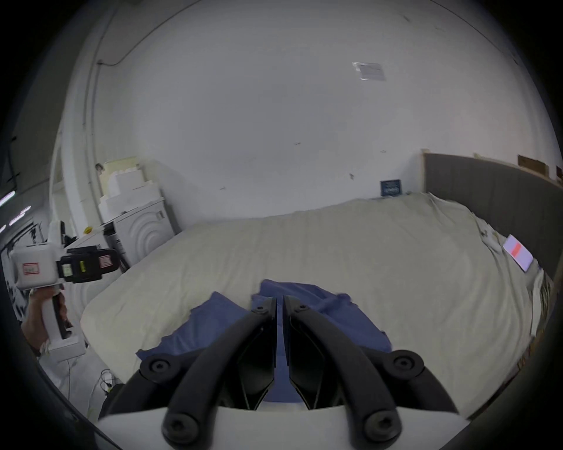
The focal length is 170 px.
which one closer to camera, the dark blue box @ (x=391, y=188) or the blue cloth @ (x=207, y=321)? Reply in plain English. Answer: Depth-wise, of the dark blue box @ (x=391, y=188) and the blue cloth @ (x=207, y=321), the nearer is the blue cloth.
